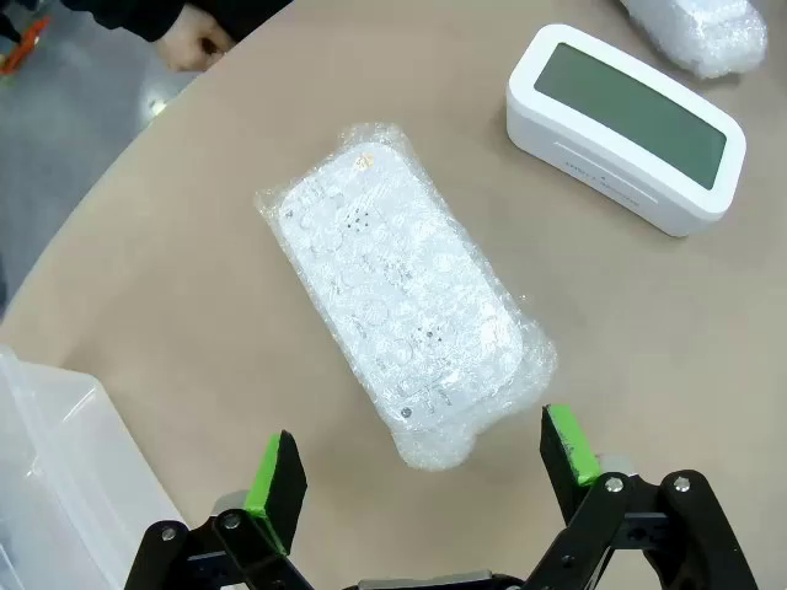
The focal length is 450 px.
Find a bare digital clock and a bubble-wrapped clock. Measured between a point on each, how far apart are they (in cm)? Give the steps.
Bare digital clock: at (626, 122), depth ≈ 19.5 cm
Bubble-wrapped clock: at (401, 296), depth ≈ 19.8 cm
Offset in the image plane ≈ 14.7 cm
Depth offset = 19.8 - 19.5 = 0.3 cm
Straight-line distance = √(offset in the image plane² + depth offset²) = √(14.7² + 0.3²) = 14.7 cm
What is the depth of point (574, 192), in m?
0.240
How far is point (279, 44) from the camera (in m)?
0.291
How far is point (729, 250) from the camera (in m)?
0.218
